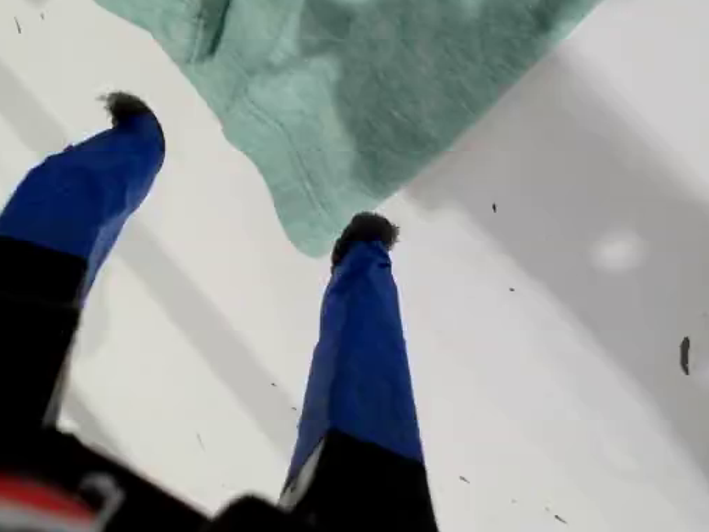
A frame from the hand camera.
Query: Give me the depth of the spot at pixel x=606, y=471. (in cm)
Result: 22.1 cm
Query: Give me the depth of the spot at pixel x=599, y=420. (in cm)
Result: 21.4 cm
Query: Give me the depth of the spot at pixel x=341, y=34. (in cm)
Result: 20.0 cm
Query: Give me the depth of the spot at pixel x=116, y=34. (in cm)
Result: 24.0 cm
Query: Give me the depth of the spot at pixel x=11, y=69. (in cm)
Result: 27.8 cm
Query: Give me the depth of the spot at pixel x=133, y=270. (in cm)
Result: 29.5 cm
